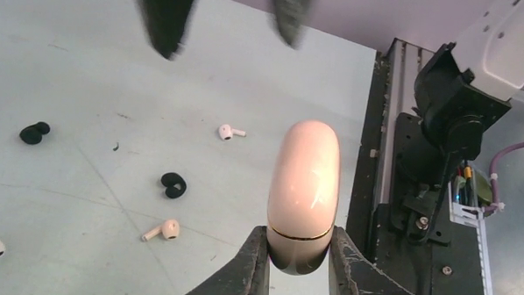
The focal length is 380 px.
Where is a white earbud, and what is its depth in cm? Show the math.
Location: (168, 227)
Edge pixels: (149, 231), (179, 228)
Size in the image = sqrt((179 - 149)**2 + (231 - 228)**2) = 30 px
True size ~ 2.6 cm
Distance from the camera = focal length * true size / size in the image = 380 * 2.6 / 30 = 32.9 cm
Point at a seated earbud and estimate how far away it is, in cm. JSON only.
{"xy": [228, 131], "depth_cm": 42.3}
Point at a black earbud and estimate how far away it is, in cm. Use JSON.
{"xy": [31, 134], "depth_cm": 35.9}
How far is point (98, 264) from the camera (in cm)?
31.0
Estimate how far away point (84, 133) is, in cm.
38.5
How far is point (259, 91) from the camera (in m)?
0.493
